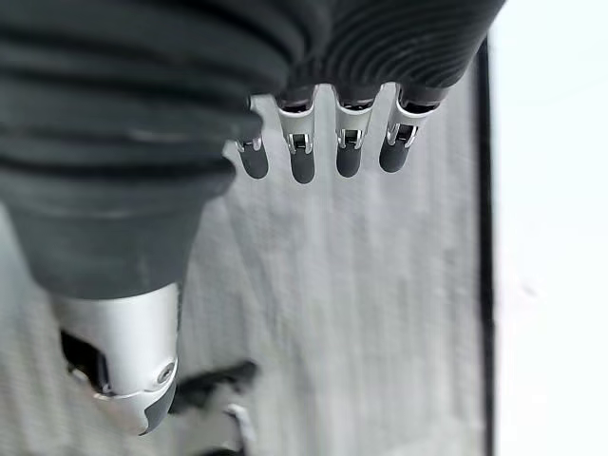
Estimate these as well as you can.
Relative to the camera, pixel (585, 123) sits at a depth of 46.6 cm.
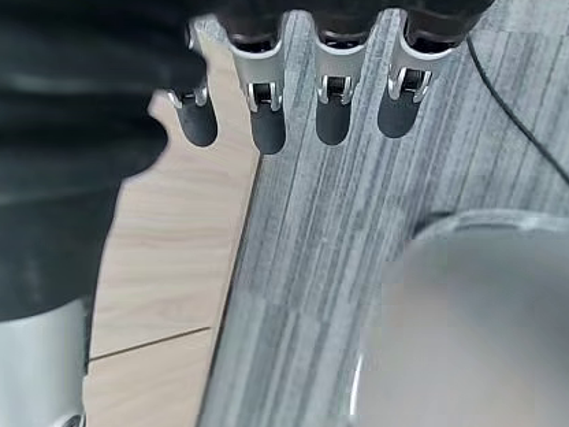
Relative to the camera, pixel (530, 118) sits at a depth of 61.8 cm.
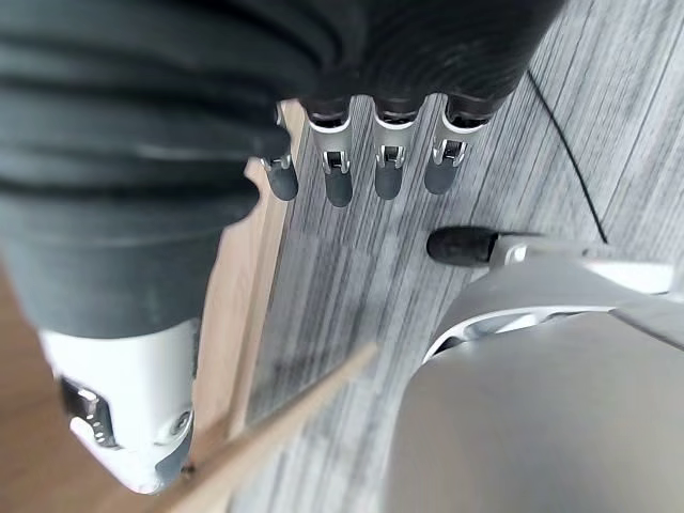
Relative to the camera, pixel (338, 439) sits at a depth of 71.9 cm.
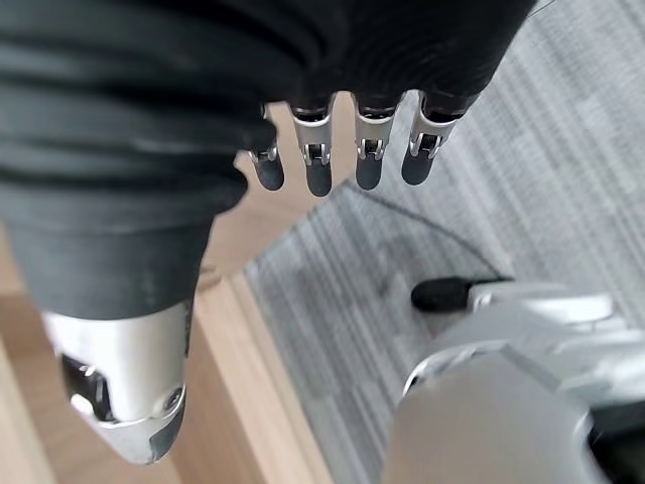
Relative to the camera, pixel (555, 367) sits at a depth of 10.3 cm.
